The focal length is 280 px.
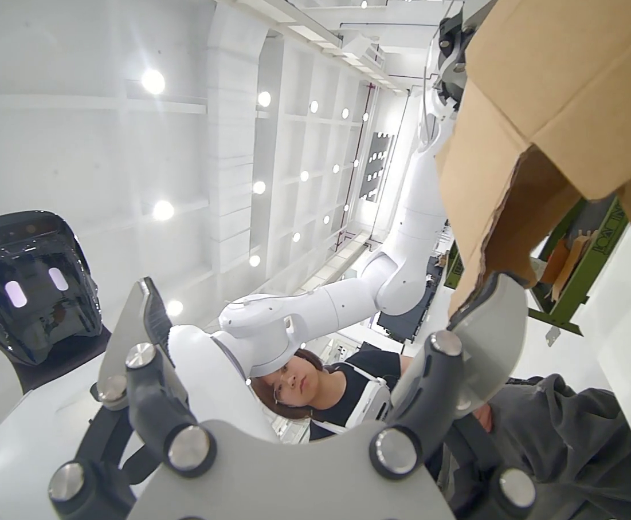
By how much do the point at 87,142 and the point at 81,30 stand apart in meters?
1.31

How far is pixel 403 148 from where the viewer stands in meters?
6.79

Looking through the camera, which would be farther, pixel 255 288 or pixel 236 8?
pixel 255 288

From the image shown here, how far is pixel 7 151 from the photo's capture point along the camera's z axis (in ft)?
8.88

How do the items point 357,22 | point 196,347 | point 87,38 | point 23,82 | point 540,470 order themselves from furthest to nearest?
point 357,22
point 87,38
point 23,82
point 540,470
point 196,347

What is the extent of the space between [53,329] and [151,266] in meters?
4.56

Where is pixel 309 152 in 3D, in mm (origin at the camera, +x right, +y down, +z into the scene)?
(-195, -2338, 5930)

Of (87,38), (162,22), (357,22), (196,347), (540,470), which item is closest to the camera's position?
(196,347)

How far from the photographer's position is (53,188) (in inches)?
125.50

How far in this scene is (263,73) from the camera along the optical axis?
15.416 ft

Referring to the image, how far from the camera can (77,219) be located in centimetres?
347.5

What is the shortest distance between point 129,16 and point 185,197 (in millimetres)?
2447

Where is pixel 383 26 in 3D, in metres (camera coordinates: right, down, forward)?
(1.095, -3.843, 4.346)

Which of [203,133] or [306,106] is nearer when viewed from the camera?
[203,133]

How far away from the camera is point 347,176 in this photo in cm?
728.6

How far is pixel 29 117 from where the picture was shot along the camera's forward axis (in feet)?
9.12

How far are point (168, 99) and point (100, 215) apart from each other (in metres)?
1.94

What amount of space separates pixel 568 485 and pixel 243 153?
196.94 inches

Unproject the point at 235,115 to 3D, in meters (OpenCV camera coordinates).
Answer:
(-1.314, -2.311, 4.265)

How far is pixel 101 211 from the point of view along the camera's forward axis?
364.3 cm

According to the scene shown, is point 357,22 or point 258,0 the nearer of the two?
point 258,0

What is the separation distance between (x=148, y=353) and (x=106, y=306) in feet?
16.51

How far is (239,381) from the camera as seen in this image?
334 mm
